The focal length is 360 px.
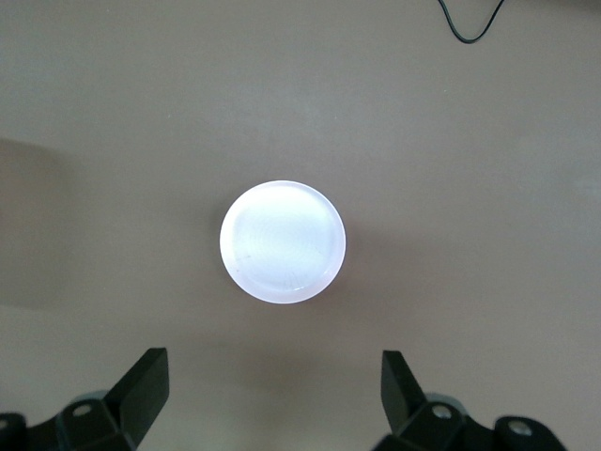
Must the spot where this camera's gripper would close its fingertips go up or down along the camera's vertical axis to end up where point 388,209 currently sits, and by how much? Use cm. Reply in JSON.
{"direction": "up", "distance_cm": 8.7}

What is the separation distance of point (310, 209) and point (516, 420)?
0.446m

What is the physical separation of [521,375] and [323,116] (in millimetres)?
515

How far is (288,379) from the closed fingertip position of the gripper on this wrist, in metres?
0.463

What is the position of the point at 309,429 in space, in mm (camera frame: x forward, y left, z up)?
(600, -11, -337)

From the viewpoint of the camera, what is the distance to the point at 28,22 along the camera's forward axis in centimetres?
50.8

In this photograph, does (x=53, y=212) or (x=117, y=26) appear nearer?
(x=117, y=26)

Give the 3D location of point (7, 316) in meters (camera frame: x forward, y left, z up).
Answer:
(0.578, 0.475, -0.143)

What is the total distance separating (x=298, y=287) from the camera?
556mm

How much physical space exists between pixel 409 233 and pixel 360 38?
28.7cm

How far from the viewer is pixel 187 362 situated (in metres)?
0.586

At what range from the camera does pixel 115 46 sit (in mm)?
511

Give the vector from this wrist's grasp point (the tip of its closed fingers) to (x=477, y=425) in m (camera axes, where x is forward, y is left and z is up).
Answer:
(-0.059, -0.062, 0.002)

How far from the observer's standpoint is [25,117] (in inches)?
20.83

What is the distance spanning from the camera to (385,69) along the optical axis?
511 millimetres

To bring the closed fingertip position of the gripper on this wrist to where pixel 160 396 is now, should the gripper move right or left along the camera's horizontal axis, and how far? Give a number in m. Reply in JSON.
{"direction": "left", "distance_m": 0.045}

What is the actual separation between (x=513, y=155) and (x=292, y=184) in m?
0.325

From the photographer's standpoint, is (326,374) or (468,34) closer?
(468,34)

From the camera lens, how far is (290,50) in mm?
509

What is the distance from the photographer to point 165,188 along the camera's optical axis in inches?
21.35

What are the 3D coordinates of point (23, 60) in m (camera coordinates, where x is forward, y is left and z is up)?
(0.516, 0.401, 0.238)

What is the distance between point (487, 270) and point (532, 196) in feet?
0.415

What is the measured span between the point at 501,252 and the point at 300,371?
36.5cm

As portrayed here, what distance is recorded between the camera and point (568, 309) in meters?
0.562

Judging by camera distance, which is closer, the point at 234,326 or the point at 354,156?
the point at 354,156
